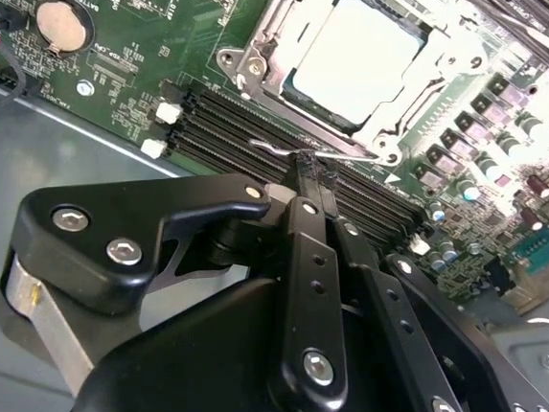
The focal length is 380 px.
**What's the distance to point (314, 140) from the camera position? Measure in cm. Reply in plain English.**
Along the camera's viewing axis, point (314, 140) is 18.9 cm out.

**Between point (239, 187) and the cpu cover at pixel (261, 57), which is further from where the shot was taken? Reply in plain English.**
Of the two, the cpu cover at pixel (261, 57) and point (239, 187), the farther is the cpu cover at pixel (261, 57).

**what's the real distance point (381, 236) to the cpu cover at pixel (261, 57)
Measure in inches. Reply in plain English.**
Straight-line distance, point (381, 236) to the cpu cover at pixel (261, 57): 4.7 in.

